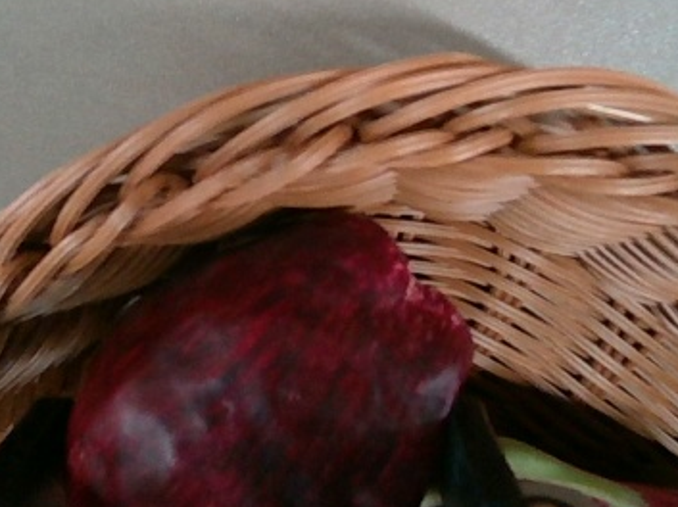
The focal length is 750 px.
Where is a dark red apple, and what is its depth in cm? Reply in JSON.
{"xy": [260, 434], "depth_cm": 12.2}
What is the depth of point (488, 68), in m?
0.110
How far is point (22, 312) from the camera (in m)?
0.123
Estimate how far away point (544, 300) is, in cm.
16.8
